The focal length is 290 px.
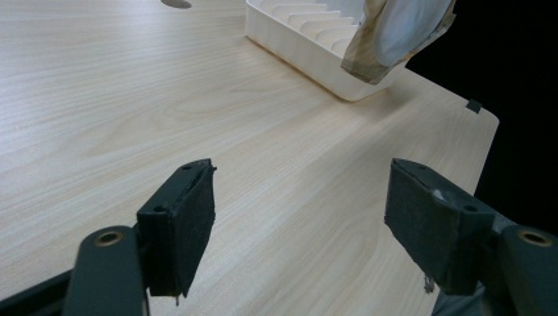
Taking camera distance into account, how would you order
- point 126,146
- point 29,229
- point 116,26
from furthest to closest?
1. point 116,26
2. point 126,146
3. point 29,229

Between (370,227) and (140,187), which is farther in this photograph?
(370,227)

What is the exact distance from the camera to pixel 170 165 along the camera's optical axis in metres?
0.221

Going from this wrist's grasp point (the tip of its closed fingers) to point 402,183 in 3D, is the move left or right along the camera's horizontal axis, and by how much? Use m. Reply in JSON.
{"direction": "right", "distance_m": 0.029}

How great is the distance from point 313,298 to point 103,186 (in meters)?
0.157

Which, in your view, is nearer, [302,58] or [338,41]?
[338,41]

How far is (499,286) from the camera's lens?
0.062 meters

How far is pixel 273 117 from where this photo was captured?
30.3cm

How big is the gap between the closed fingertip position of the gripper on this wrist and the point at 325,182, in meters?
0.142

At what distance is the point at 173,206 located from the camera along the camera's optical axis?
68 mm

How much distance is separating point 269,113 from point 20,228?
0.217 metres

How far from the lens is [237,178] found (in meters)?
0.228

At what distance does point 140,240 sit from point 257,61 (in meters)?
0.361

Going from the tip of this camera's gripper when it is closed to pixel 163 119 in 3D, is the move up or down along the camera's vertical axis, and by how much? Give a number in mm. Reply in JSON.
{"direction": "up", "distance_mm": 43}

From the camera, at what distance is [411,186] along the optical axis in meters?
0.085

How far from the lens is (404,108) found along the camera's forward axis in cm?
39.7

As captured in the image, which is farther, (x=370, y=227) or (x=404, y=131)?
(x=404, y=131)

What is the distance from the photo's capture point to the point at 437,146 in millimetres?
345

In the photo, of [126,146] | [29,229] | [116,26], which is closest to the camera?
[29,229]

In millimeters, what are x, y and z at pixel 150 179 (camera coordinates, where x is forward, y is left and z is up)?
(207, 93, -16)

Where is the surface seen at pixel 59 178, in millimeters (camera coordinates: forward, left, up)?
(189, 146, -13)

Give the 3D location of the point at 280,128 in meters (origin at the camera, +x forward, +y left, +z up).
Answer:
(0.291, -0.002, 0.030)

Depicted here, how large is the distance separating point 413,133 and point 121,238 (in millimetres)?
357

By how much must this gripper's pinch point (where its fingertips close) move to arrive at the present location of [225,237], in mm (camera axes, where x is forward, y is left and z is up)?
(75, 45, -45)

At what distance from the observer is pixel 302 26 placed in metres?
0.366

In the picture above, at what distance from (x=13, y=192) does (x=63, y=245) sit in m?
0.052

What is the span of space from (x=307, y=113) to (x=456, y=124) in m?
0.232
